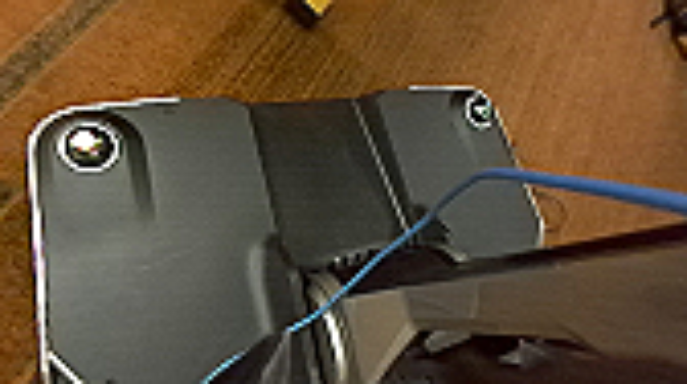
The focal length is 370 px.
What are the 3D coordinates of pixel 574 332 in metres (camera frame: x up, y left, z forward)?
(-0.056, -0.092, 0.148)

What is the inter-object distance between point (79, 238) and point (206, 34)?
1.801 feet

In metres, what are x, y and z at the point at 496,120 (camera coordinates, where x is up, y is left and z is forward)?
(0.121, -0.260, 0.627)

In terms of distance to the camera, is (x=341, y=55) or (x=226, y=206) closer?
(x=226, y=206)

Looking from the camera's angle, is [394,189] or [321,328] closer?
[321,328]

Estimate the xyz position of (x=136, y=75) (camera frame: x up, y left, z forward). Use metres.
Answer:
(0.219, 0.387, 0.696)

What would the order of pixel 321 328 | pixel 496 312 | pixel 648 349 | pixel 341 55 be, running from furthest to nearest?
pixel 341 55 → pixel 321 328 → pixel 496 312 → pixel 648 349

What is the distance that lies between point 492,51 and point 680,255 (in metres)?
1.063

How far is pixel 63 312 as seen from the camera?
1.137ft

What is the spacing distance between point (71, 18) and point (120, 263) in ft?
1.838

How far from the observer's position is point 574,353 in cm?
17.0

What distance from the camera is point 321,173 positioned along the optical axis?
1.668 ft

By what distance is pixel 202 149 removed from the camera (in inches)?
16.90

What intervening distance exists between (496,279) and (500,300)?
0.010 m

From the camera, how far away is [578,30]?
1289 mm

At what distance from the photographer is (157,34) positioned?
0.718 m

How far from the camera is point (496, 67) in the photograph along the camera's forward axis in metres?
1.049

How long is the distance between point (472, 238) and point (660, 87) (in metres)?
1.556

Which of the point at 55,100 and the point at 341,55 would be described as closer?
the point at 55,100

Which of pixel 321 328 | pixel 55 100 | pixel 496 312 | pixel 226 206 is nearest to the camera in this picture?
pixel 496 312

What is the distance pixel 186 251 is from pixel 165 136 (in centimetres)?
13.3

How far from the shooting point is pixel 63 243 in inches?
14.12

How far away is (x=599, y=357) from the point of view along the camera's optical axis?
0.146 m
